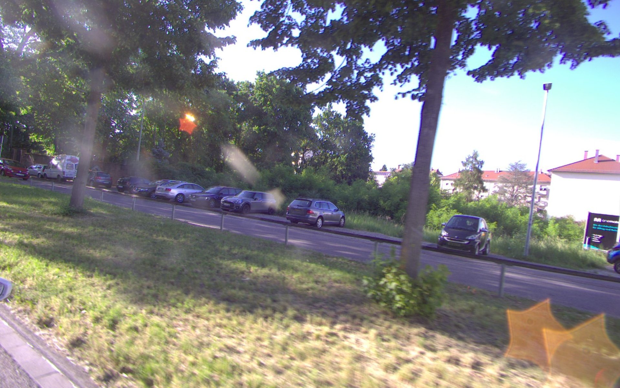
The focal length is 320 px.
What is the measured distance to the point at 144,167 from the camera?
1269 inches

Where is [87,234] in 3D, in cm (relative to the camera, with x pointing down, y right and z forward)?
(69, -512, 728)

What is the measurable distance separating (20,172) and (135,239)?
27.0 meters

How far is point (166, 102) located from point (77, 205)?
418cm

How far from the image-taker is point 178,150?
153ft

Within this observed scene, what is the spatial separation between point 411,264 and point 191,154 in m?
51.3

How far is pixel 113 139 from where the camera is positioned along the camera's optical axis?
126 feet

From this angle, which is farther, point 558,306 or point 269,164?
point 269,164

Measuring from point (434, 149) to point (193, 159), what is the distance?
4502 cm

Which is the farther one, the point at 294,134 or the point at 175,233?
the point at 294,134

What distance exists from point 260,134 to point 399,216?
107 feet

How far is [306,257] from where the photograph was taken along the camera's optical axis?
7.62 m

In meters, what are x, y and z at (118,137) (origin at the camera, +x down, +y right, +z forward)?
(-7.85, -23.94, 39.67)

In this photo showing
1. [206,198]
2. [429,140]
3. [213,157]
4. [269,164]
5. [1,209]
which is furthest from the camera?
[213,157]

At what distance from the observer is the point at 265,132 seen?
2101 inches

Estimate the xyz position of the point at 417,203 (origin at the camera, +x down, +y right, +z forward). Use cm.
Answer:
(2, 143, 433)

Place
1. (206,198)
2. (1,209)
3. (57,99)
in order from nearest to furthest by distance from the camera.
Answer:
1. (1,209)
2. (206,198)
3. (57,99)

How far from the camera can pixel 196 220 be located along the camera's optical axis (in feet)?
44.3

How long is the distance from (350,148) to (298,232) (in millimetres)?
62563

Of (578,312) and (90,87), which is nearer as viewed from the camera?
(578,312)

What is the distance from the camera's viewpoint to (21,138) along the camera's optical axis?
54.6 metres

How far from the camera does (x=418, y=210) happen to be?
4.31 metres

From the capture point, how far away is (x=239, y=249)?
7.47m
